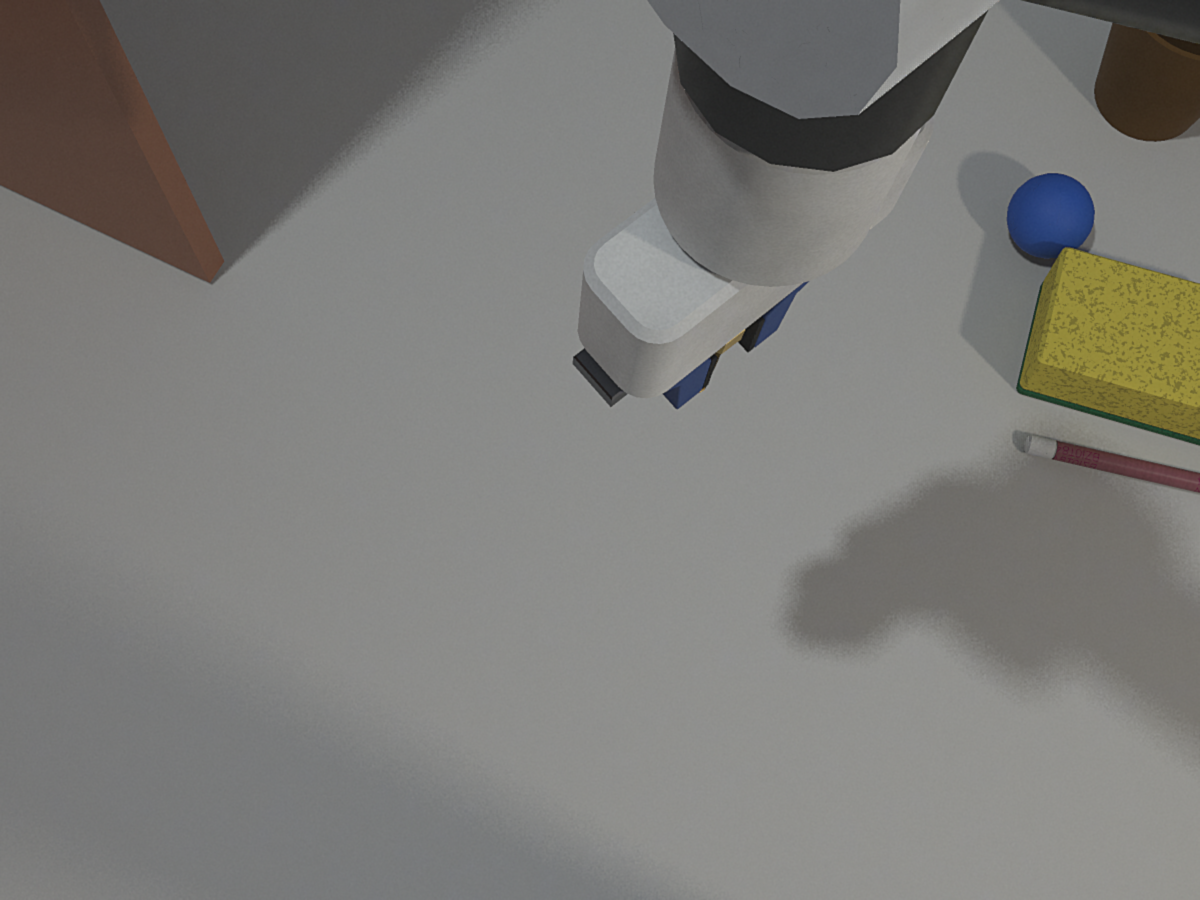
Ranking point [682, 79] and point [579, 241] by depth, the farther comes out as point [579, 241].
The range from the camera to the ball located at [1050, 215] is 73 centimeters.
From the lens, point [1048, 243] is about 74 centimeters away.
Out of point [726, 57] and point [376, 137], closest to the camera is point [726, 57].
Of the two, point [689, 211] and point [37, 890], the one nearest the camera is point [689, 211].
